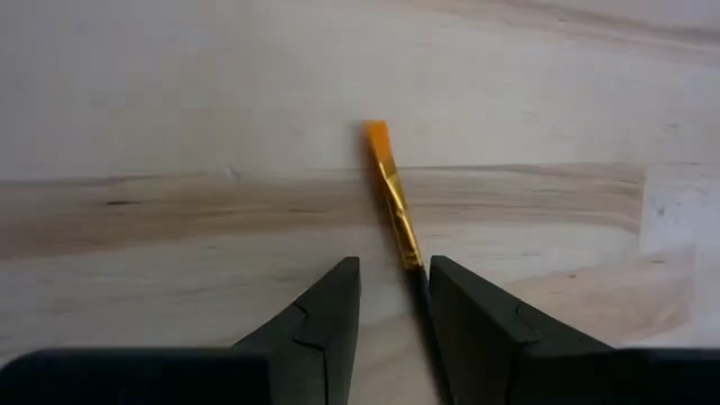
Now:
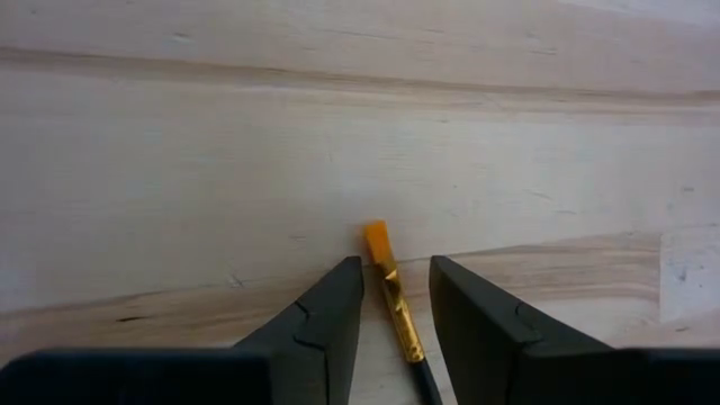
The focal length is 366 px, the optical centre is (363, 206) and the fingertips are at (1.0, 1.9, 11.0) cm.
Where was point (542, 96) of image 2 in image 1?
[543, 13]
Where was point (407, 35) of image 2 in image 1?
out of view
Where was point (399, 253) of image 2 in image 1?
[399, 158]
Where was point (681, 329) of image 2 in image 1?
[657, 261]
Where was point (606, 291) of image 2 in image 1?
[592, 219]
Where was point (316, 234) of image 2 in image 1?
[316, 129]
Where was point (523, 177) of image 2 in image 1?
[519, 95]
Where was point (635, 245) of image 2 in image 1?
[621, 176]
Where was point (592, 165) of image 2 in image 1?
[586, 92]
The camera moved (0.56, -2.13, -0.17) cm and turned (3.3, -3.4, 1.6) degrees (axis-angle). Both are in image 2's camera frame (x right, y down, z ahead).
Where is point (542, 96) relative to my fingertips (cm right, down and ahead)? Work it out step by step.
In image 1: (543, 13)
Lens distortion: small
With the camera's turn undone = (543, 13) rotated by (-3.3, 3.4, -1.6) degrees = (560, 29)
Shift in y = 29 - 96 = -67 px
Pixels from centre = 29 - 206 = -177 px
Depth = (focal length × move down - pixels from centre × move ahead) / shift = (366 × (-2.13) - (-177) × (-0.17)) / (-67) = (-779.58 - 30.09) / (-67) = -809.67 / (-67) = 12.1 cm
Right of the camera = (x - centre x) × depth / focal length = (542 - 363) × 12.1 / 366 = 5.9 cm
Down from the camera = (y - centre y) × depth / focal length = (96 - 206) × 12.1 / 366 = -3.6 cm
Offset = (right, down, depth) - fingertips = (5.9, -3.6, 12.1) - (1.0, 1.9, 11.0) = (4.9, -5.5, 1.1) cm
Between the fingers? no
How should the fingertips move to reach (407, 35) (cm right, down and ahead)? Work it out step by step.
In image 1: out of view, so can't triangulate
Depth ≈ 10.3 cm
Right of the camera = (x - centre x) × depth / focal length = (407 - 363) × 10.3 / 366 = 1.2 cm
Down from the camera = (y - centre y) × depth / focal length = (35 - 206) × 10.3 / 366 = -4.8 cm
Offset = (right, down, depth) - fingertips = (1.2, -4.8, 10.3) - (1.0, 1.9, 11.0) = (0.2, -6.7, -0.7) cm
Between the fingers? no
